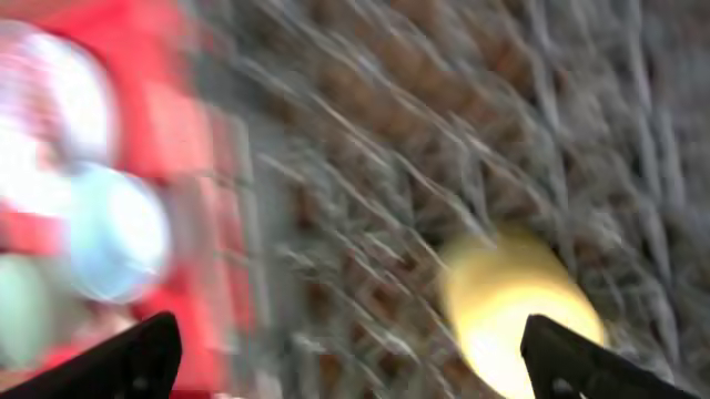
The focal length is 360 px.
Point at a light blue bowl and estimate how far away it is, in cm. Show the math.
Position in the image: (117, 221)
Edge pixels: (114, 303), (122, 174)
Size in the image = √((122 − 114)² + (303 − 174)²) = 129 px
Real size ≈ 11.6 cm
Distance from the camera = focal length × real size ÷ size in the image = 360 × 11.6 ÷ 129 = 32.4 cm
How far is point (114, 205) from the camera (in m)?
0.34
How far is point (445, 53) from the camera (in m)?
0.24
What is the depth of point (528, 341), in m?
0.09
